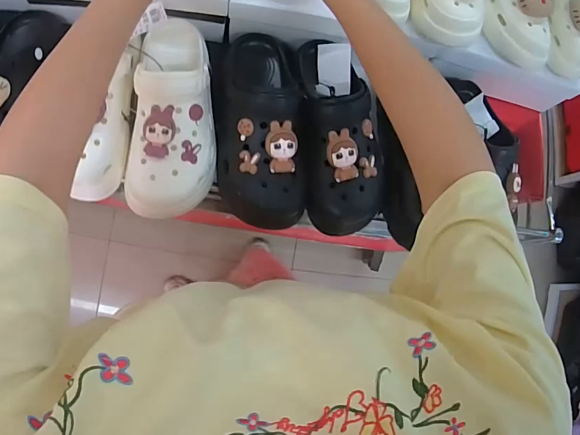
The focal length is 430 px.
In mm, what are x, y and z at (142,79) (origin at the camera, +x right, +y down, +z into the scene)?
(-161, -154, 437)

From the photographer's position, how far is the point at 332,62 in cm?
52.7

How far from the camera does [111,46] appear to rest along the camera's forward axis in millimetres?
300

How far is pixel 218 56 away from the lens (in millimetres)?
578

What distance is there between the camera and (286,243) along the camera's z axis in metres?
1.42

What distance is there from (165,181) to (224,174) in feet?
0.25

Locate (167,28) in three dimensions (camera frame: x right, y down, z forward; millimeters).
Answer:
(-150, -245, 500)

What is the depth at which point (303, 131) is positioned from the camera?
1.584 ft

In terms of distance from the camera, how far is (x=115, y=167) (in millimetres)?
458

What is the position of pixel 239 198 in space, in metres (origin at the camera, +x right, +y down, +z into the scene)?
(-0.060, -0.023, 0.503)

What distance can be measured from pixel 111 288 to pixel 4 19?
3.263 ft

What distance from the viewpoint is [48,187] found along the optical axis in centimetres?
27.2

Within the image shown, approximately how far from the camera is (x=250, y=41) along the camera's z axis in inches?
19.91

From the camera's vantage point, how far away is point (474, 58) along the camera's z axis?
527 mm
